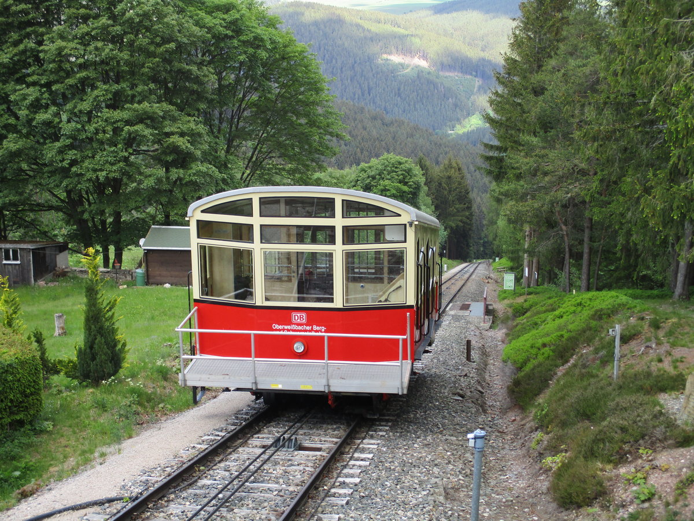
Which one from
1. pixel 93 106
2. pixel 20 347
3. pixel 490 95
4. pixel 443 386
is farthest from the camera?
pixel 490 95

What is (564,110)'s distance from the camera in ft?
52.0

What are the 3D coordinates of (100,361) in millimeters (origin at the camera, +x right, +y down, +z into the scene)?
(-5060, 2070, 11078)

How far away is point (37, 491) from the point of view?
7.11m

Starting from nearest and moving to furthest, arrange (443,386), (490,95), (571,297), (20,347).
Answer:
(20,347)
(443,386)
(571,297)
(490,95)

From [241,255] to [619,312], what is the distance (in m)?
8.76

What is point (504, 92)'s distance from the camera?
28875 mm

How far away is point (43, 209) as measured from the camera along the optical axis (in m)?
28.6

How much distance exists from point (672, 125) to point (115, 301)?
454 inches

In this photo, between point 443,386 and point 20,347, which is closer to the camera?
point 20,347

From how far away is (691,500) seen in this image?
16.3 feet

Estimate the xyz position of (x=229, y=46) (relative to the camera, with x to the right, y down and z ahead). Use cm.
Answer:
(-624, -1133, 2864)

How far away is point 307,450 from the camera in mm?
8266

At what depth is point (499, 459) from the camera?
8516mm

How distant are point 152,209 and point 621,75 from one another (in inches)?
1076

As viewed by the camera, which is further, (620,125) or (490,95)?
(490,95)

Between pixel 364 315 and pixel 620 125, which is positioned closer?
pixel 364 315

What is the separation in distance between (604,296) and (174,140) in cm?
1929

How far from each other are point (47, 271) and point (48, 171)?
15.8ft

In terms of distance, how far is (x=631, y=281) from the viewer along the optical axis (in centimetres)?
2370

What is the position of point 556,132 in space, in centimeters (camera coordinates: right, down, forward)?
(797, -485, 2053)

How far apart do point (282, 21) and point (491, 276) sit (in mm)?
27220

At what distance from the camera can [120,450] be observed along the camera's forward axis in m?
8.27
